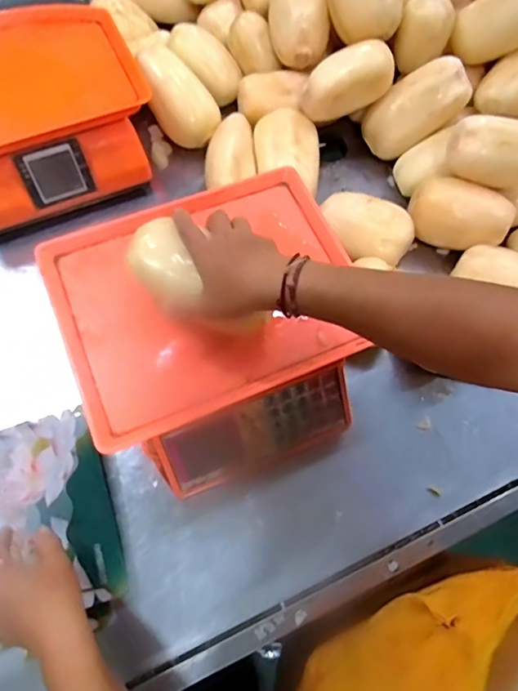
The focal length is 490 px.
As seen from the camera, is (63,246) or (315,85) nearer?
(63,246)

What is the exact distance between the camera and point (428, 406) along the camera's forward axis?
1.898 feet

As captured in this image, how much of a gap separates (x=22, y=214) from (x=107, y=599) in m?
0.462

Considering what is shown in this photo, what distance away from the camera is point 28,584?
381 millimetres

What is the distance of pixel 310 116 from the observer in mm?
655

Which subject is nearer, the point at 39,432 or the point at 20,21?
the point at 39,432

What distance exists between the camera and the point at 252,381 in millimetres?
465

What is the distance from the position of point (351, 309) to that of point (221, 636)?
1.148 ft

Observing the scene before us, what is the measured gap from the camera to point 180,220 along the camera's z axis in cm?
44.8

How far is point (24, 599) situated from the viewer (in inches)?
14.92

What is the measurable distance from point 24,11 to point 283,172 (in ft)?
1.359

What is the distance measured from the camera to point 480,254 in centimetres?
60.8

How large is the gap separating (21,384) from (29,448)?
79 mm

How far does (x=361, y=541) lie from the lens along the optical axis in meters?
0.522

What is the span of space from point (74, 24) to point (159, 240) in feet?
1.310

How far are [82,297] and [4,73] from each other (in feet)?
1.089

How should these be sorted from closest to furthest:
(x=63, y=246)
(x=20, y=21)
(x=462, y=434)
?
(x=63, y=246) < (x=462, y=434) < (x=20, y=21)

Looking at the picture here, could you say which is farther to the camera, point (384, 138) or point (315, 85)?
point (384, 138)

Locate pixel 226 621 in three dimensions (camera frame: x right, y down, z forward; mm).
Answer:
(-32, 274, 485)

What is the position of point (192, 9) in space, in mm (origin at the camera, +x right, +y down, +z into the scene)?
(-102, -517, 751)

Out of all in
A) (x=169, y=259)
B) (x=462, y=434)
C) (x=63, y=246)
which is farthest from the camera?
(x=462, y=434)

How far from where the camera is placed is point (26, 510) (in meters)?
0.498

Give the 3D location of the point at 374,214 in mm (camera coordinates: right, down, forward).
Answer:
(145, -164, 612)
